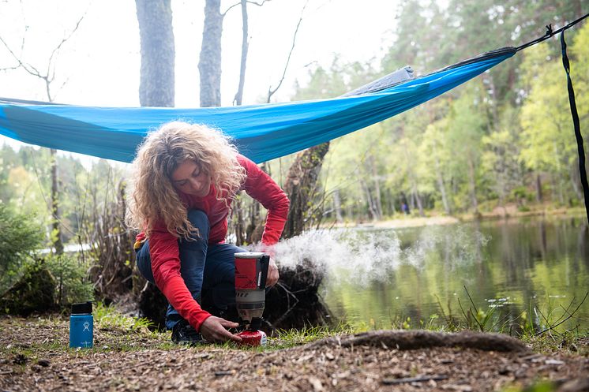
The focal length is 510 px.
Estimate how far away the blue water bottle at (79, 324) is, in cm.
183.5
